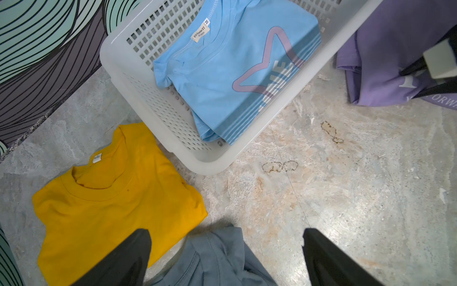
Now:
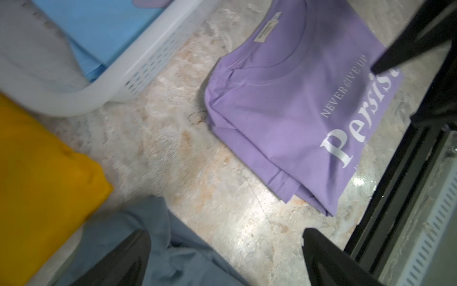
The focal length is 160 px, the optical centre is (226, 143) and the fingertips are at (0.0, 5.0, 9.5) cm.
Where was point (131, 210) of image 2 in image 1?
[218, 233]
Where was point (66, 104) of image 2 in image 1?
[207, 169]
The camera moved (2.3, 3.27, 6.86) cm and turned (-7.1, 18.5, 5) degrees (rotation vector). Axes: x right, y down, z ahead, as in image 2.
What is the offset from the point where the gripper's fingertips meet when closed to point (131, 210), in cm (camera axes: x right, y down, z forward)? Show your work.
In image 1: (218, 233)
Lens distortion: small
With the camera's turn undone = (218, 233) rotated by (7.1, -18.5, -5) degrees = (173, 216)
Shift in x = 173 - 131 = 42 px
Pixels from centre = 173 - 226 = -53 px
Depth = (focal length × move right - pixels from centre × move ahead) / shift = (160 × 2.3 - (-53) × 6.86) / 42 = (368 - (-363.58)) / 42 = 731.58 / 42 = 17.4 cm
Right of the camera ≈ -10.4 cm
Down from the camera ≈ 6.8 cm
Offset = (right, down, depth) - fingertips = (-10.4, 6.8, 17.4) - (0.0, 5.0, 9.5) = (-10.4, 1.8, 7.9) cm
Would closing now pinch that exact spot? no
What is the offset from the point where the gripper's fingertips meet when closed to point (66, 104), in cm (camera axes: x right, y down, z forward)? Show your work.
In image 1: (207, 169)
Lens distortion: small
With the camera's turn undone = (207, 169) rotated by (7.1, -18.5, -5) degrees = (153, 154)
Shift in x = 153 - 66 = 87 px
Pixels from centre = 153 - 226 = -73 px
Depth = (focal length × move right - pixels from centre × move ahead) / shift = (160 × 2.3 - (-73) × 6.86) / 87 = (368 - (-500.78)) / 87 = 868.78 / 87 = 10.0 cm
Right of the camera = (x - centre x) × depth / focal length = (66 - 226) × 10.0 / 160 = -10.0 cm
Down from the camera = (y - centre y) × depth / focal length = (104 - 143) × 10.0 / 160 = -2.4 cm
Offset = (right, down, depth) - fingertips = (-10.0, -2.4, 10.0) - (0.0, 5.0, 9.5) = (-10.0, -7.4, 0.5) cm
Would closing now pinch that exact spot? no
